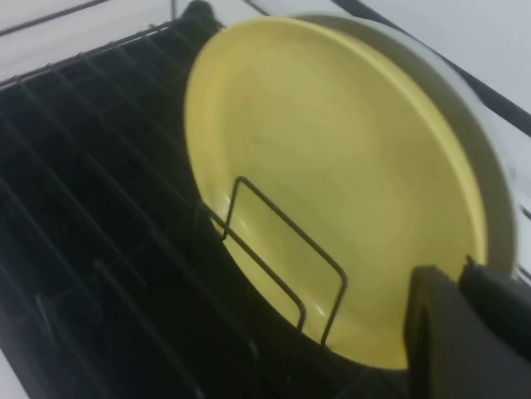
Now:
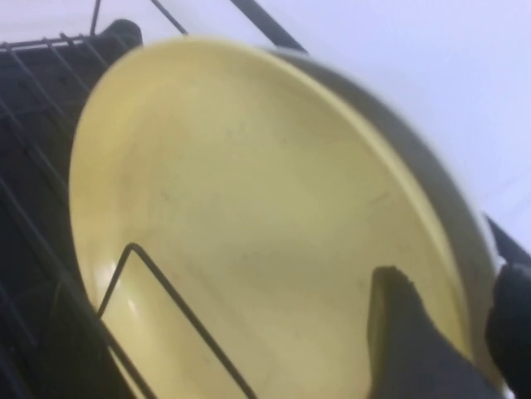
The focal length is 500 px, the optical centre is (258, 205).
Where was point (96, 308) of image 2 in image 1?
[220, 229]
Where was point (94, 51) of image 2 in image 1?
[179, 34]
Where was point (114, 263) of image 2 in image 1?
[228, 195]
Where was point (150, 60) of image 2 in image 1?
[230, 39]
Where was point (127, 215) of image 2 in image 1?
[230, 157]
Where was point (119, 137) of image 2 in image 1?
[216, 99]
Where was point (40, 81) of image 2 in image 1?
[144, 69]
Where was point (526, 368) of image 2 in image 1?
on the gripper
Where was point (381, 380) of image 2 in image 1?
on the gripper
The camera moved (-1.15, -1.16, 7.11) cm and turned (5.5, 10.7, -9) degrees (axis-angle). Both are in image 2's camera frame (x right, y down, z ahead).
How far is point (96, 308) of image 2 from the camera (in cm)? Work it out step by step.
Same point in image 1: (220, 229)
Lens distortion: small
With the camera's turn undone = (220, 229) rotated by (-5.5, -10.7, 9) degrees = (116, 265)
Disparity in y = 265 - 308 = -43 px
Pixels from centre = 265 - 205 = 60 px
Depth = (focal length * move down - pixels from centre * move ahead) / disparity = (500 * (-1.16) - 60 * 7.11) / (-43) = (-580 - 426.6) / (-43) = -1006.6 / (-43) = 23.4 cm
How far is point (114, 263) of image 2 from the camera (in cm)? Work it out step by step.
Same point in image 1: (228, 195)
Lens distortion: small
With the camera's turn undone = (228, 195) rotated by (-5.5, -10.7, 9) degrees = (130, 231)
Disparity in y = 231 - 263 = -32 px
Pixels from centre = 231 - 205 = 26 px
Depth = (focal length * move down - pixels from centre * move ahead) / disparity = (500 * (-1.16) - 26 * 7.11) / (-32) = (-580 - 184.86) / (-32) = -764.86 / (-32) = 23.9 cm
